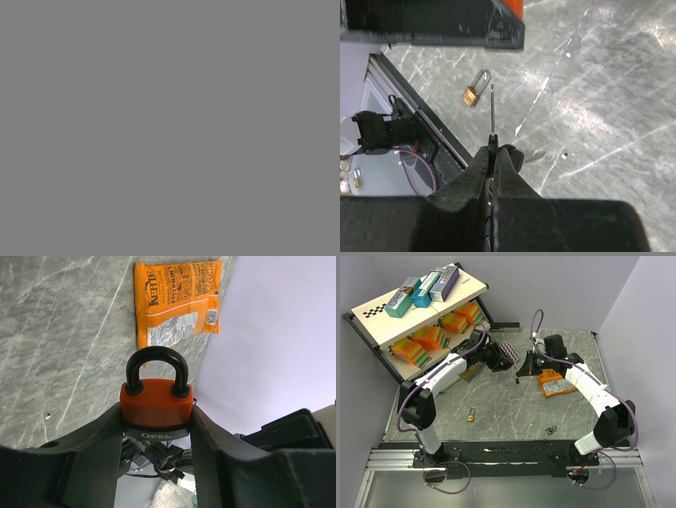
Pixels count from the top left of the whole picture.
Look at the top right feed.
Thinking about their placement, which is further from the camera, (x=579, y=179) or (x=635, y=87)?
(x=579, y=179)

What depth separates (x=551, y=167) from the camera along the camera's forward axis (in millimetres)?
374

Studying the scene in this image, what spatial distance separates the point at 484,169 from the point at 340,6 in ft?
0.299

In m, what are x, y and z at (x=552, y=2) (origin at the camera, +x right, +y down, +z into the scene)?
(0.063, -0.173, 0.341)

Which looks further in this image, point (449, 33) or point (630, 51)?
point (630, 51)

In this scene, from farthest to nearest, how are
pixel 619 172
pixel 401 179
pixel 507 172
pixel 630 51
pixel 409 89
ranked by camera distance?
pixel 401 179
pixel 409 89
pixel 619 172
pixel 630 51
pixel 507 172

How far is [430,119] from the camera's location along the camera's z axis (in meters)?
0.563

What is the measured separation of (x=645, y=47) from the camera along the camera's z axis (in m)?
0.279

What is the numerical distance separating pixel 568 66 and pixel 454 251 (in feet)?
1.049

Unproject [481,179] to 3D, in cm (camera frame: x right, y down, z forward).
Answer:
(-1.0, 2.0, 9.3)

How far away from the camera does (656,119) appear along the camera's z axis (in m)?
0.280

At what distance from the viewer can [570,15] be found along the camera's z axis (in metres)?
0.328

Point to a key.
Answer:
[492, 110]

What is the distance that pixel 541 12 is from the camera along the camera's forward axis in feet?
1.164

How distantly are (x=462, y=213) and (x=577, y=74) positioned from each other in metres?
0.317

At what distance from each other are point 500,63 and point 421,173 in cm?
35.4

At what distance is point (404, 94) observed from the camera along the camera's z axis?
61.9 cm

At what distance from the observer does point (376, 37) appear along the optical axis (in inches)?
4.20
